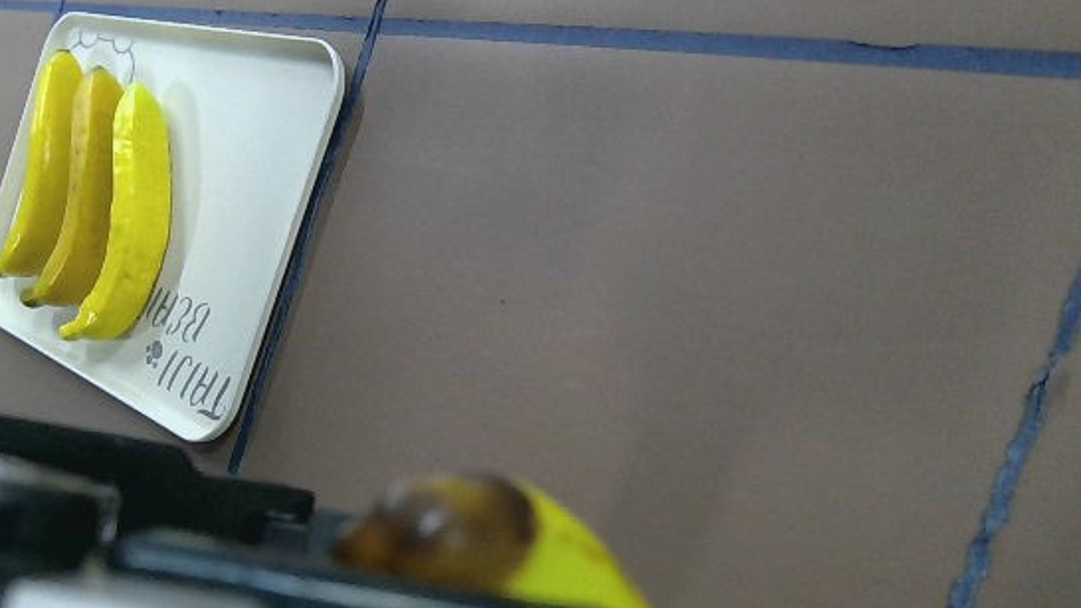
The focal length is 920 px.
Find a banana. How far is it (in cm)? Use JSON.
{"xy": [40, 210], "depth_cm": 69.7}
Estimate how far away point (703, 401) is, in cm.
39.8
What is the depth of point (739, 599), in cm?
37.7
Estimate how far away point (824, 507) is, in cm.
36.2
